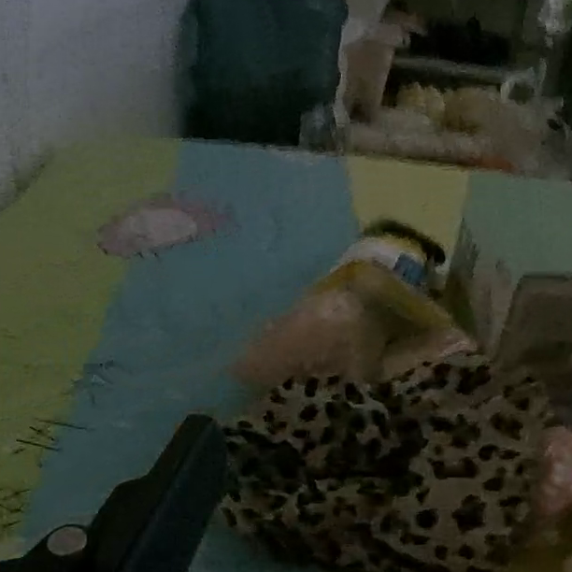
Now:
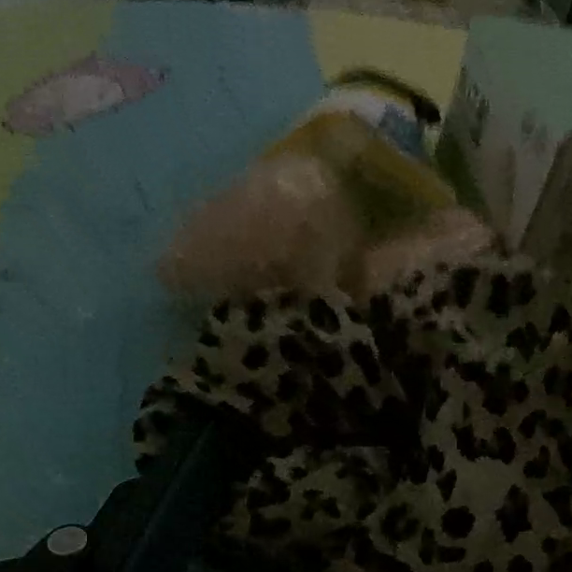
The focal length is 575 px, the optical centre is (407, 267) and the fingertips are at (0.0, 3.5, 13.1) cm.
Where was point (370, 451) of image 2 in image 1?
[378, 480]
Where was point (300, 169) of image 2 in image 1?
[336, 300]
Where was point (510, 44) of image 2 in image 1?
[498, 199]
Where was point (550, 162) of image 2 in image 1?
[512, 295]
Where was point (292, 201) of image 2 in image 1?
[330, 323]
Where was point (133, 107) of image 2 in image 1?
[205, 240]
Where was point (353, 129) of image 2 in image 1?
[374, 272]
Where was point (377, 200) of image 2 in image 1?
[393, 322]
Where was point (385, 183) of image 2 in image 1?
[398, 310]
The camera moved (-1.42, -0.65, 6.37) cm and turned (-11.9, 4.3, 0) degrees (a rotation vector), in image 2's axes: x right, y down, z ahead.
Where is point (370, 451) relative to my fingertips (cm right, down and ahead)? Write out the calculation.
Match in image 1: (378, 480)
Lens distortion: too large to triangulate
Depth ≈ 10.7 cm
Right of the camera ≈ -0.7 cm
Down from the camera ≈ 3.6 cm
From the fingertips = (right, down, depth) − fingertips = (-0.7, 3.6, 10.7) − (0.0, 3.5, 13.1) = (-0.7, 0.1, -2.4) cm
Would closing now pinch that exact spot? yes
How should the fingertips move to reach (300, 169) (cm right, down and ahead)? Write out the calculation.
Match in image 1: (336, 300)
Lens distortion: too large to triangulate
Depth ≈ 14.4 cm
Right of the camera = (x − centre x) × depth ÷ focal length = (300 − 407) × 14.4 ÷ 575 = -2.7 cm
Down from the camera = (y − centre y) × depth ÷ focal length = (169 − 267) × 14.4 ÷ 575 = -2.5 cm
From the fingertips = (right, down, depth) − fingertips = (-2.7, -2.5, 14.4) − (0.0, 3.5, 13.1) = (-2.7, -6.0, 1.3) cm
Would closing now pinch that exact spot? no
